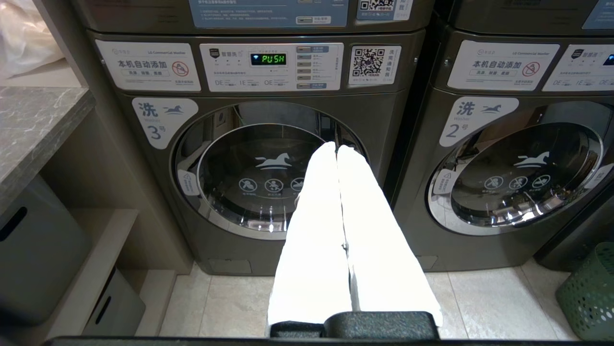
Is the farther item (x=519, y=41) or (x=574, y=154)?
(x=574, y=154)

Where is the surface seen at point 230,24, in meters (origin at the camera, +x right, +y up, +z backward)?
(-0.141, 0.278, -0.578)

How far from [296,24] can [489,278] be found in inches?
51.62

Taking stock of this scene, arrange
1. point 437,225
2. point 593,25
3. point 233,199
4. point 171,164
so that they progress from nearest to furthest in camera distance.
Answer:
point 593,25 < point 171,164 < point 233,199 < point 437,225

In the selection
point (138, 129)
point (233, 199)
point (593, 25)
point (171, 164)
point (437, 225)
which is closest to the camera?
point (593, 25)

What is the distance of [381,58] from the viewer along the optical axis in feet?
2.146

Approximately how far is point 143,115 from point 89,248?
46.3cm

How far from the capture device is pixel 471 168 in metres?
0.905

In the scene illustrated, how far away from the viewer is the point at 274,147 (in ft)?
2.734

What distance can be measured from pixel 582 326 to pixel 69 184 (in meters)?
1.785

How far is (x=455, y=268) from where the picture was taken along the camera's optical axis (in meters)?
1.323

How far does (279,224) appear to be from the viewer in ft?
3.444

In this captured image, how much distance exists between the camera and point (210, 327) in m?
1.181

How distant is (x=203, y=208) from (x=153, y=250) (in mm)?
366

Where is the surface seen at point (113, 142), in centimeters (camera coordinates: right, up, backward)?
(-48.8, 8.4, -79.2)

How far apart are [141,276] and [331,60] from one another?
115.1 cm

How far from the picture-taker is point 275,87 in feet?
2.228

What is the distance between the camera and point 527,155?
2.883ft

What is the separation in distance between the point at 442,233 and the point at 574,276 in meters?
0.547

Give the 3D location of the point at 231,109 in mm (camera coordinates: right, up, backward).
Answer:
(-174, 152, -725)

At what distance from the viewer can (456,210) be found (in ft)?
3.385

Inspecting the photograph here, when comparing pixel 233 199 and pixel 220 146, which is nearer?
pixel 220 146

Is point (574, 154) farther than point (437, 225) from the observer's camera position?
No
